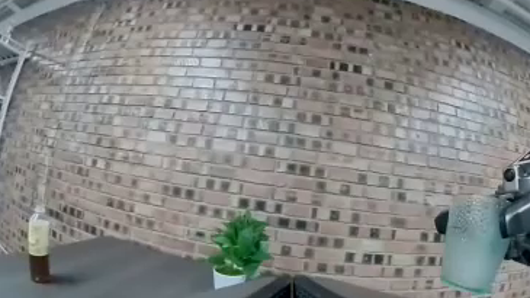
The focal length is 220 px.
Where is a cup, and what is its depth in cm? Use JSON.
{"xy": [474, 253], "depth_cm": 16.7}
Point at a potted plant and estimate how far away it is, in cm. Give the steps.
Position in the image: (241, 240)
Edge pixels: (232, 219), (245, 281)
Size in the image = sqrt((245 - 232)^2 + (281 - 219)^2) = 63 px
Physical size: about 19.4 cm
Distance = focal length * physical size / size in the image = 220 * 19.4 / 63 = 67.7 cm
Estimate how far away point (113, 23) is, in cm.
106.6
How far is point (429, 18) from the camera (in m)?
1.090
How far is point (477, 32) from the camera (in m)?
1.091
